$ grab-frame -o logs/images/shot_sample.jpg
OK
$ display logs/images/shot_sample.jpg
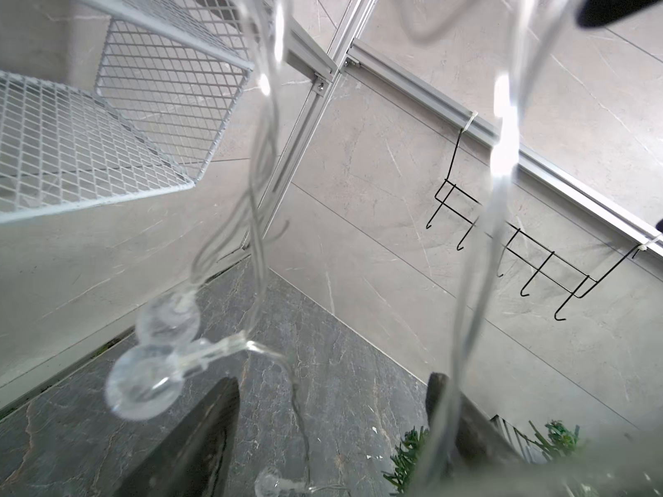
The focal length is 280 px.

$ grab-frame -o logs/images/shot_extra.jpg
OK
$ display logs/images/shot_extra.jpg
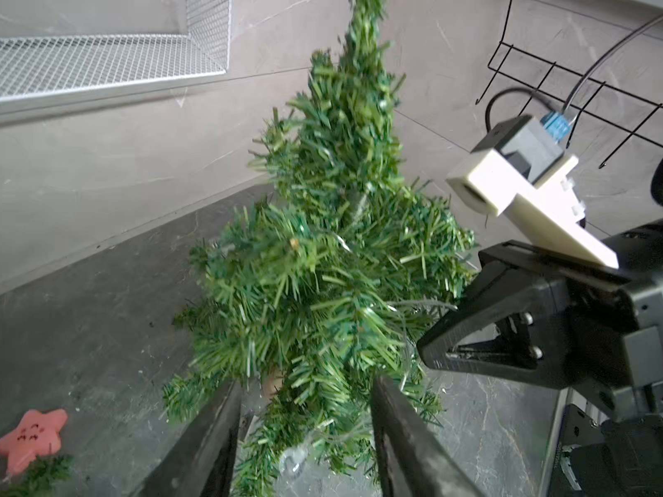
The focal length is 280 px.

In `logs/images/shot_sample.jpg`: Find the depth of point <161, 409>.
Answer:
About 34.0 centimeters from the camera.
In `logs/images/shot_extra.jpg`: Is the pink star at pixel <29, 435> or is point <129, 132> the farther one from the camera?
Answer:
point <129, 132>
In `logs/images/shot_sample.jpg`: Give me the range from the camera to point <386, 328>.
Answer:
Estimated at 70.7 centimeters.
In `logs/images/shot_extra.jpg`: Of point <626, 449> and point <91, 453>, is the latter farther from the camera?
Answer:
nope
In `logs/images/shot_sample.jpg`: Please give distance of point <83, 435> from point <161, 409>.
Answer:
About 7.0 centimeters.
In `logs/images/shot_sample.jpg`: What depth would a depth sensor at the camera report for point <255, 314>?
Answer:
Its depth is about 52.9 centimeters.
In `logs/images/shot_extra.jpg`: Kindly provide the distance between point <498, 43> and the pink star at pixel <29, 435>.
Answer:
That's roughly 87.9 centimeters.
